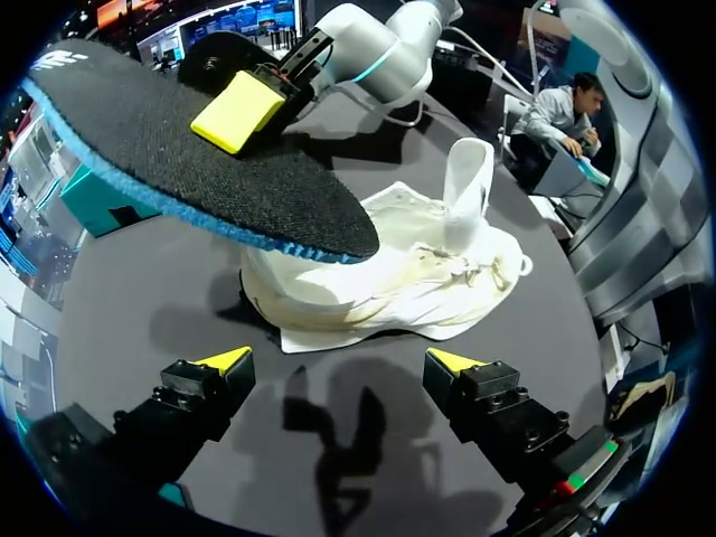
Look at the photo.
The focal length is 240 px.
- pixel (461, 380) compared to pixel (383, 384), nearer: Pixel (461, 380)
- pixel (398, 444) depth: 171 millimeters
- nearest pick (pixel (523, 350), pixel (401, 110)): Pixel (523, 350)
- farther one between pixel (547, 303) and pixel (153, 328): Pixel (547, 303)
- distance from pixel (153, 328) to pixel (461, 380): 315 millimeters
